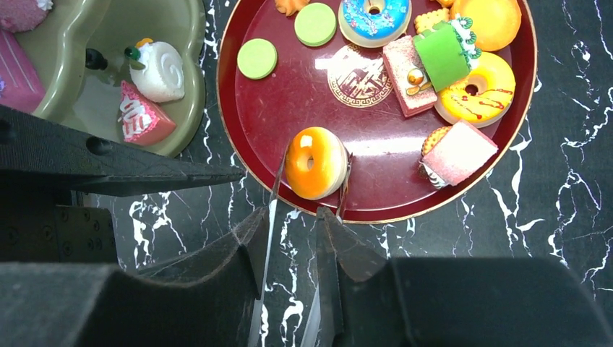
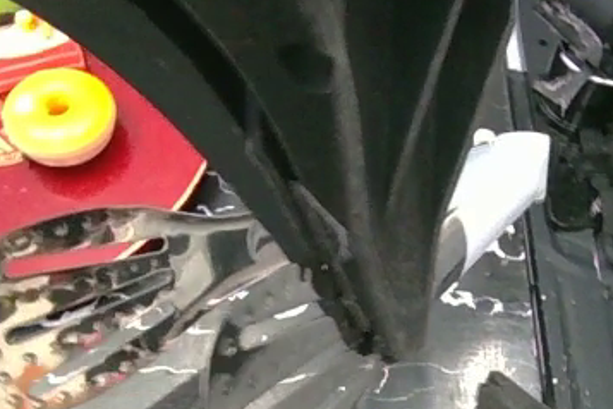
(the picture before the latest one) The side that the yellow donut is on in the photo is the right.
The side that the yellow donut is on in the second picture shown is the left.
